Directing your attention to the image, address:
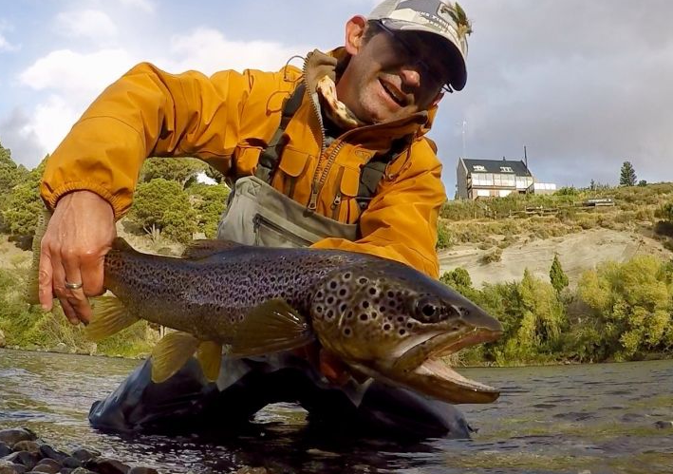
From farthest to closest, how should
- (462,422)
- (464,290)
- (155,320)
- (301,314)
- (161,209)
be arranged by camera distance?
(161,209) → (464,290) → (462,422) → (155,320) → (301,314)

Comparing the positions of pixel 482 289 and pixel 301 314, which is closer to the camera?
pixel 301 314

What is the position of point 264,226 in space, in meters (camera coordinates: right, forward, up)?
(-0.49, 4.39, 0.07)

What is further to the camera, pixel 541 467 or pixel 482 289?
pixel 482 289

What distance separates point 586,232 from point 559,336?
1849cm

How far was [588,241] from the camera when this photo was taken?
47072mm

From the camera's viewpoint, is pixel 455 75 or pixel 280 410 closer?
pixel 455 75

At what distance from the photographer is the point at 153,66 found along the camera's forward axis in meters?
4.16

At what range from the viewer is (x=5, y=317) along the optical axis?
1355 inches

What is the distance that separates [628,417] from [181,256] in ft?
13.3

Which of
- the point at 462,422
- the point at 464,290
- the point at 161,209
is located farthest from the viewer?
the point at 161,209

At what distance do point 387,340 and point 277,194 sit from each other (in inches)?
74.8

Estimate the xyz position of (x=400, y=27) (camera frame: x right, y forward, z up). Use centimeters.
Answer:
(42, 435, 140)

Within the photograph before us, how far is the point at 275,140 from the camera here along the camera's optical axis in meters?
4.53

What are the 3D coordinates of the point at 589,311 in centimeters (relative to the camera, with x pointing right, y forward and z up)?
(1365, 3534, -398)

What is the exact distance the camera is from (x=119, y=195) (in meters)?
3.26

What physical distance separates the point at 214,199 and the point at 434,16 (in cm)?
4853

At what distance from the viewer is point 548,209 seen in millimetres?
58179

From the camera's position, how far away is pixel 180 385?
4.18 m

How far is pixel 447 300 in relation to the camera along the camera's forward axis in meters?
2.74

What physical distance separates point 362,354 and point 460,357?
32436 mm

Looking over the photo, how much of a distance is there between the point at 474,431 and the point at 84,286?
9.73ft

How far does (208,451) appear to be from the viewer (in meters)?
3.54
